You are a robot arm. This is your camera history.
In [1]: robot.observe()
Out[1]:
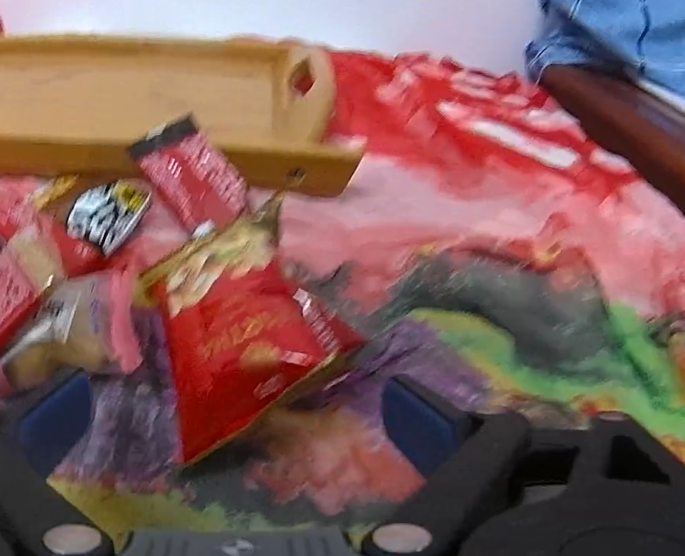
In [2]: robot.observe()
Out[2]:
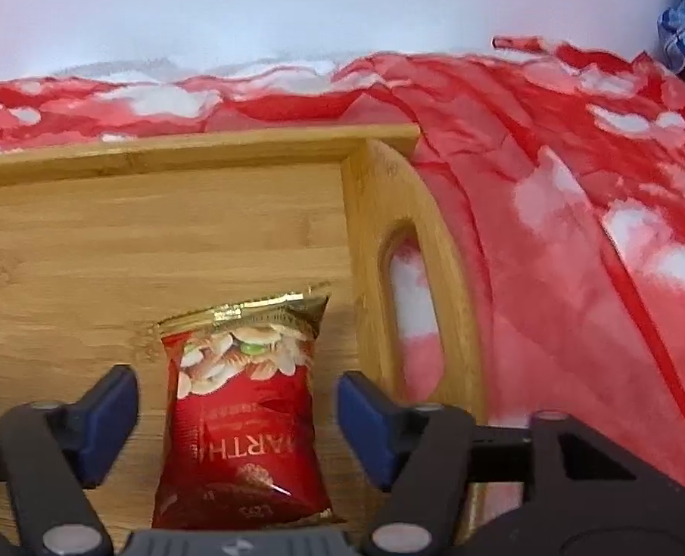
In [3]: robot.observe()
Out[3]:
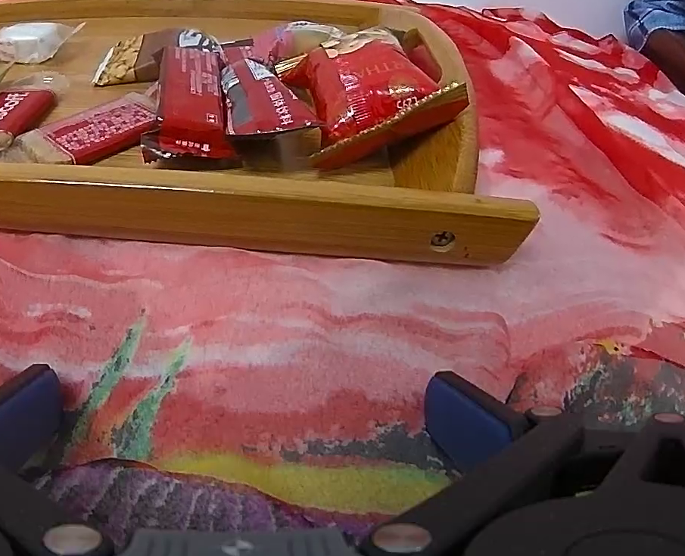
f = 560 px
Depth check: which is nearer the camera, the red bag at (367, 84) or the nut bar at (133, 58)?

the red bag

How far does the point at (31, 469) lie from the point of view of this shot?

12.0 centimeters

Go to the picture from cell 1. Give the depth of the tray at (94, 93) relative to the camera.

35.5 centimeters

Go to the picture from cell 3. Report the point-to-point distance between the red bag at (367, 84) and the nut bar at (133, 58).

13.8 centimeters

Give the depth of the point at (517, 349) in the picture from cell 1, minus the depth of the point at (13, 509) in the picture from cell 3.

16.9 centimeters

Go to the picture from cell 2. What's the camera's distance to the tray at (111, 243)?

25.1 centimeters

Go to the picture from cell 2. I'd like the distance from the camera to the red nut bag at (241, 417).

14.5 centimeters

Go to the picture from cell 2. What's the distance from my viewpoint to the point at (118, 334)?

21.4 centimeters

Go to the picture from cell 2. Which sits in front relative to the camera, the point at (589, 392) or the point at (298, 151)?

the point at (589, 392)

